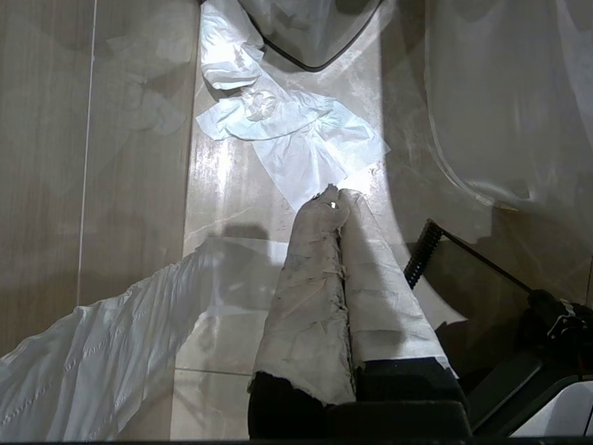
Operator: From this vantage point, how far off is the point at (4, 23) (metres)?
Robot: That's 0.217 metres.
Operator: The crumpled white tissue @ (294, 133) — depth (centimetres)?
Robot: The crumpled white tissue @ (294, 133) sits about 57.2 centimetres away.
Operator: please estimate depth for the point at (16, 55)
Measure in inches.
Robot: The point at (16, 55) sits about 9.0 inches away.
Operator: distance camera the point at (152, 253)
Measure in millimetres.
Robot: Roughly 486 millimetres.
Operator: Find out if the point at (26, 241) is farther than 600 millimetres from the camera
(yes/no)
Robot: no
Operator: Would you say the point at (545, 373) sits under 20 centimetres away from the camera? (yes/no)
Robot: no
